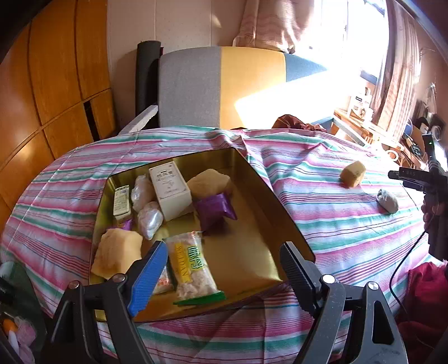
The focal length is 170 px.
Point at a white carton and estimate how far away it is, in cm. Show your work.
Position in the image: (169, 189)
Edge pixels: (156, 195), (187, 184)
Apparent span = sqrt((187 - 156)^2 + (195 - 184)^2) = 33 px
Actual span ≈ 5.2 cm
Distance = focal length * actual span / apparent span = 170 * 5.2 / 33 = 26.8 cm
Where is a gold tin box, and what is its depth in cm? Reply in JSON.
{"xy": [260, 190], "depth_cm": 28.9}
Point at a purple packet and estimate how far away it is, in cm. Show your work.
Position in the image: (214, 209)
Edge pixels: (198, 217), (231, 205)
Apparent span = sqrt((231 - 198)^2 + (217 - 205)^2) = 35 px
Actual span ≈ 5.5 cm
Distance = focal length * actual span / apparent span = 170 * 5.5 / 35 = 26.7 cm
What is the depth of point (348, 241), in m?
0.247
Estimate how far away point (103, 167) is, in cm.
40.2
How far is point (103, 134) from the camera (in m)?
0.955
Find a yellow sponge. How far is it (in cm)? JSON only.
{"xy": [353, 173], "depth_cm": 34.4}
